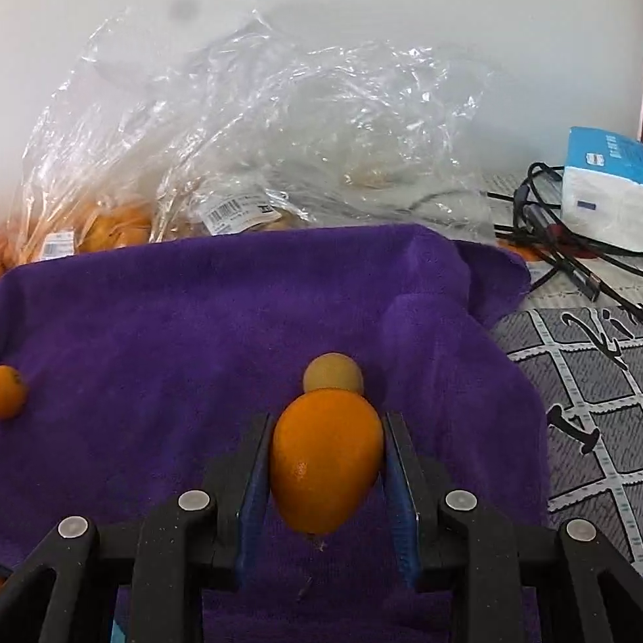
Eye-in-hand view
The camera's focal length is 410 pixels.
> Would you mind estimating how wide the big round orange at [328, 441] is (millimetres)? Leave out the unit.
28
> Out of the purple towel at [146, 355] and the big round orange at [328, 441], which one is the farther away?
purple towel
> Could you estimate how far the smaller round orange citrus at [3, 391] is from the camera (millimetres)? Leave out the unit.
180
